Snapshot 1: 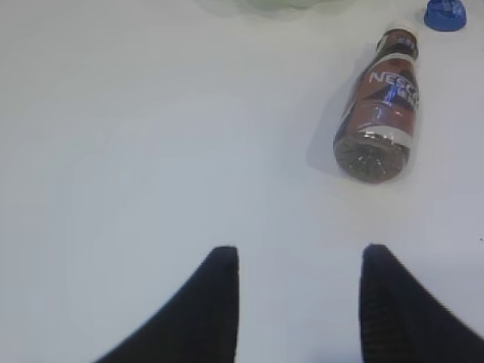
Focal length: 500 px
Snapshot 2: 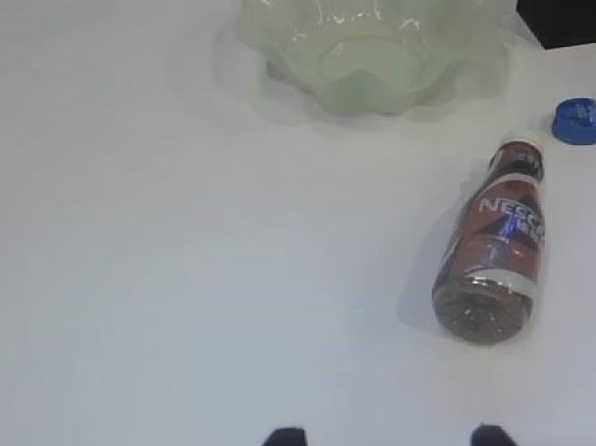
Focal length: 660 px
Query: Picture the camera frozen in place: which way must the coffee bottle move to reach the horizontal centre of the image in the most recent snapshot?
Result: left
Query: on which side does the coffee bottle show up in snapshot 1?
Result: right
